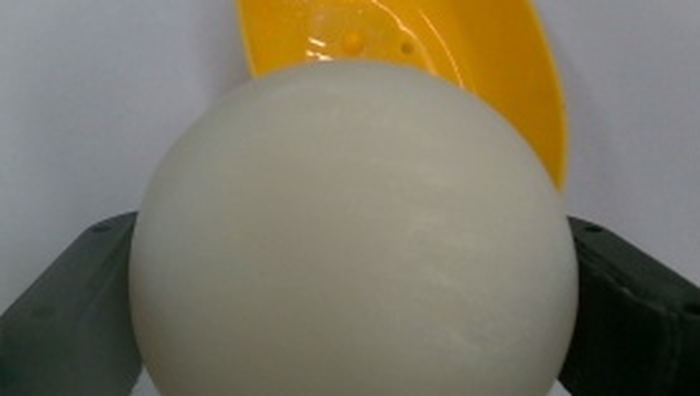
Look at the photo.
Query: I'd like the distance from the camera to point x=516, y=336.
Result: 0.073 m
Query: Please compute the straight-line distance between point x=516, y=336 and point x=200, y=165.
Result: 0.047 m
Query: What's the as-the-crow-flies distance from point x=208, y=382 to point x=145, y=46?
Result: 0.160 m
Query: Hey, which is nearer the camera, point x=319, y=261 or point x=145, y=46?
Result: Point x=319, y=261
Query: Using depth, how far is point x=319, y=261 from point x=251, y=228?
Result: 0.010 m
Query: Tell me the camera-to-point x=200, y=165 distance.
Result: 0.072 m
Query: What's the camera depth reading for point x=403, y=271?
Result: 0.069 m
